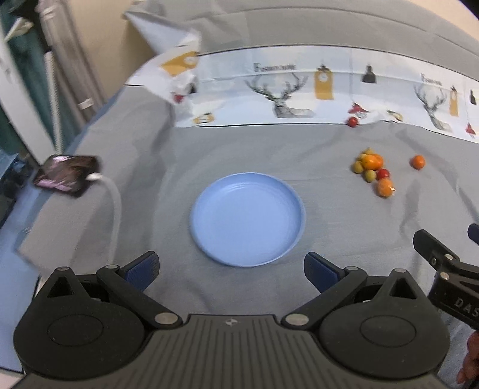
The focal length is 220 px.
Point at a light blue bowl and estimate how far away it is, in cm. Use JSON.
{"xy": [247, 219], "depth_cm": 39.7}
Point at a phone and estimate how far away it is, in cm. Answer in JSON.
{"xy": [62, 173], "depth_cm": 28.8}
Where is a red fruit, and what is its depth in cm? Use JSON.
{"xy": [383, 173], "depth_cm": 40.8}
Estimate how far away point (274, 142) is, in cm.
53.1
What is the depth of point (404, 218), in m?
0.351
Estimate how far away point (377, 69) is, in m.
0.519
